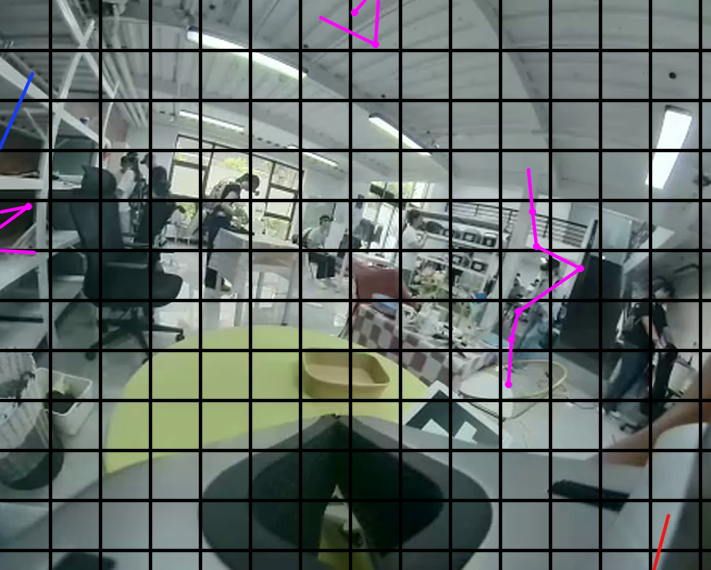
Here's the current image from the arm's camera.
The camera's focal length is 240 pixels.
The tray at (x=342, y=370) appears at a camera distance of 1.7 ft.
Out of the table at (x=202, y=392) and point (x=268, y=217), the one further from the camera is point (x=268, y=217).
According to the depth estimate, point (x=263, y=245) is 6.3 ft from the camera.
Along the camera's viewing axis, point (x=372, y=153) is 16.4 ft out.
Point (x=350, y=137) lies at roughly 14.6 ft from the camera.
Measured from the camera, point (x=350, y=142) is 15.4 ft away.
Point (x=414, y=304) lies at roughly 5.0 ft from the camera.
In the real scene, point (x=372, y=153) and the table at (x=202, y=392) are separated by 18.6 ft, point to point.
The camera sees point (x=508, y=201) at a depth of 16.8 ft.
